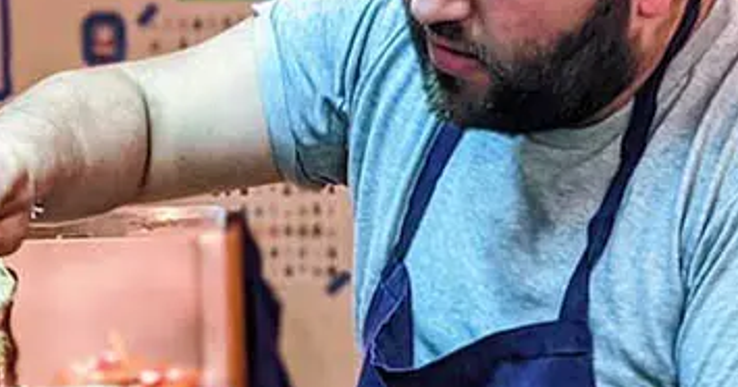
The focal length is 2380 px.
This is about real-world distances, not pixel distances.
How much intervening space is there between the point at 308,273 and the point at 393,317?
409cm

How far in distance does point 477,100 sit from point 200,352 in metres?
3.23

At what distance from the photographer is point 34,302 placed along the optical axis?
89.4 inches

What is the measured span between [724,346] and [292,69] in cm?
52

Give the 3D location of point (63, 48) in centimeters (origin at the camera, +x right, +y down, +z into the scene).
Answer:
(-76, -36, 591)

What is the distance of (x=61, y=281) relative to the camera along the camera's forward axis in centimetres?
235

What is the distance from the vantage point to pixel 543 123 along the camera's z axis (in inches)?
66.9

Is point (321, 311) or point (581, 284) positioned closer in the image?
point (581, 284)

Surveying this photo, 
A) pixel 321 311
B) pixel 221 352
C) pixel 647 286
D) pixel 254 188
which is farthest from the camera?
pixel 321 311

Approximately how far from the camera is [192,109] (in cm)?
196

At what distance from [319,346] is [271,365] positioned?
528 millimetres

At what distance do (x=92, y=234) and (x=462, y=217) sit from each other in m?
0.28

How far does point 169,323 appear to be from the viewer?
15.3 ft

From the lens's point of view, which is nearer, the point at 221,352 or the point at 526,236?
the point at 526,236

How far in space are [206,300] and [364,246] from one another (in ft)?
9.52

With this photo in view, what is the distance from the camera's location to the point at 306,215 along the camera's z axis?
590 cm

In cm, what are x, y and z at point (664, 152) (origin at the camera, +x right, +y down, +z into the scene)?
(21, -3, 172)

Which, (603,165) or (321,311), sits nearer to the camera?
(603,165)

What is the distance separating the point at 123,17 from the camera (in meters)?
5.91

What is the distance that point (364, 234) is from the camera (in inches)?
76.1

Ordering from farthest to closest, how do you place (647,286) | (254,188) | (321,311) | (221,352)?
(321,311) → (221,352) → (254,188) → (647,286)

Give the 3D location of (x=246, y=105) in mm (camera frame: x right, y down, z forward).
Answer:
(-102, -73, 1987)

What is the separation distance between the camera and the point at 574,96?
1683 millimetres
